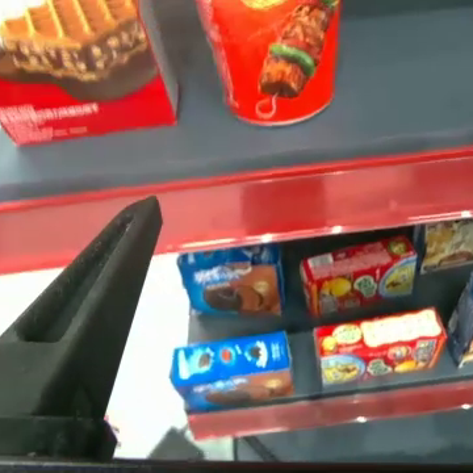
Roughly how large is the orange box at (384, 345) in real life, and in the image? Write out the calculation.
Real size ≈ 15.1 cm
Edges: (320, 357), (445, 335)
Size in the image = sqrt((445 - 320)^2 + (357 - 335)^2) = 127 px
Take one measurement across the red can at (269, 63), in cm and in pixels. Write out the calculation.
Real size ≈ 6.4 cm
Edges: (217, 63), (335, 63)
Size in the image = 335 - 217 = 118 px
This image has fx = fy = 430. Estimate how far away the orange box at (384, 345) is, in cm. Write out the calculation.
Distance from the camera = focal length * real size / size in the image = 430 * 15.1 / 127 = 51.1 cm
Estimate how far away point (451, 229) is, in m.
0.587
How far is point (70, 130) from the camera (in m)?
0.245
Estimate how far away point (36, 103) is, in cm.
23.0
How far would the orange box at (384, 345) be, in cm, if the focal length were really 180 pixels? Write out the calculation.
Distance from the camera = focal length * real size / size in the image = 180 * 15.1 / 127 = 21.4 cm
